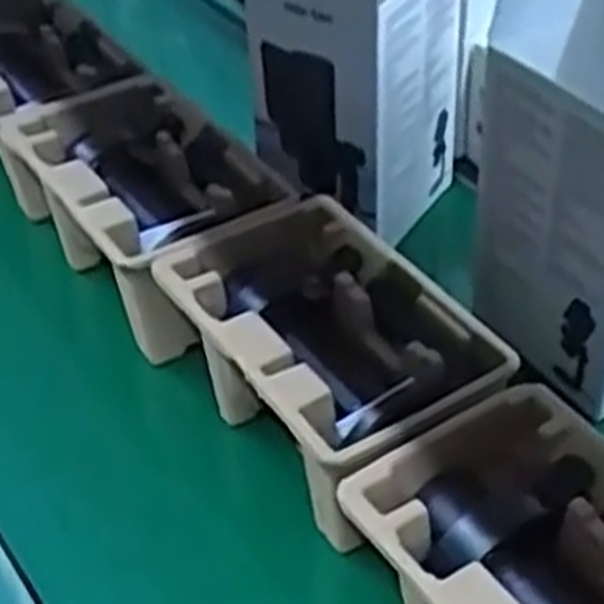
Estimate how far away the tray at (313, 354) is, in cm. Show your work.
Endpoints: (195, 238), (413, 438)
True span ≈ 19.9 cm
Span in the image = √((413 - 195)² + (438 - 238)²) = 296 px
Focal length ≈ 1040 px
Distance = focal length × true span / span in the image = 1040 × 19.9 / 296 = 69.9 cm
